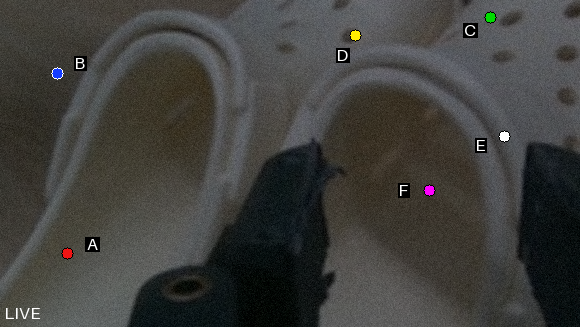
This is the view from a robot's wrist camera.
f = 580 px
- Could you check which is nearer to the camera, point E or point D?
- point E
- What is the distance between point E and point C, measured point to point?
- 85 mm
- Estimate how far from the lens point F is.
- 197 mm
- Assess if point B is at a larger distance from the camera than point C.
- yes
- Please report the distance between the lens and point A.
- 230 mm
